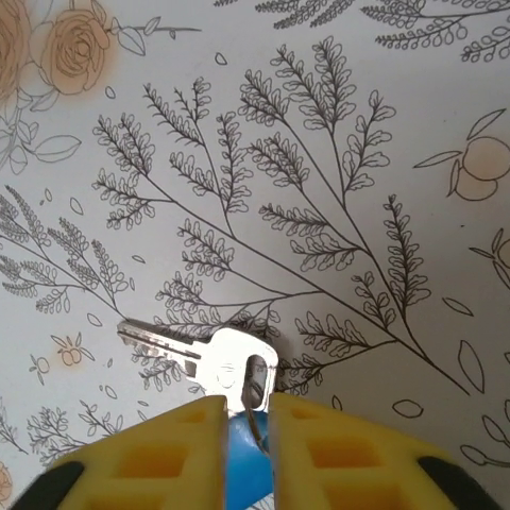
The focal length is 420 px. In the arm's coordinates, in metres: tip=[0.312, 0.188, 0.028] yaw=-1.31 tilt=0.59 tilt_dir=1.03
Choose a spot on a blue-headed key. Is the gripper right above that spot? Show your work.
Blue-headed key: at (218, 356)
Spot straight below the gripper: (273, 389)
Offset right in the picture ~ -0.016 m
Offset up in the picture ~ 0.007 m
Picture right, in the arm's axes = (cos(yaw), sin(yaw)) = (cos(-1.31), sin(-1.31)) = (0.258, -0.966)
Picture up, in the arm's axes = (-sin(yaw), cos(yaw)) = (0.966, 0.258)
Move = offset right * picture right + offset up * picture up = -0.016 * (0.258, -0.966) + 0.007 * (0.966, 0.258) = (0.003, 0.017) m
Goal = tip + move = (0.312, 0.188) + (0.003, 0.017) = (0.315, 0.205) m
Length of the move = sqrt(0.003**2 + 0.017**2) = 0.017 m
Lined up (within 0.02 m)? 0.017 < 0.02, so yes
